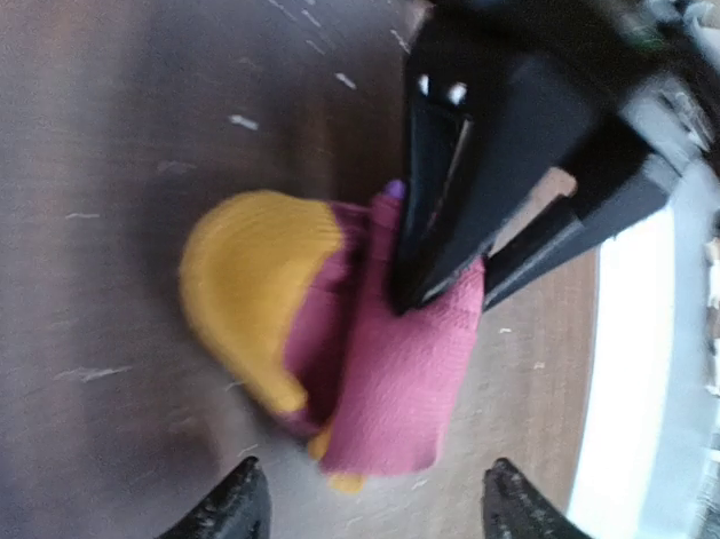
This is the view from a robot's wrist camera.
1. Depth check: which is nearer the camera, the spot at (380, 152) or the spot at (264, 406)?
spot at (264, 406)
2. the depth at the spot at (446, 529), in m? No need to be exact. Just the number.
0.15
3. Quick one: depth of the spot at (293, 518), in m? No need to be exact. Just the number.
0.12
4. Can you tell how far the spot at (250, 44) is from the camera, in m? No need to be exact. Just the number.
0.11
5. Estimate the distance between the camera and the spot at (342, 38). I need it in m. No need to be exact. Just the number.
0.13
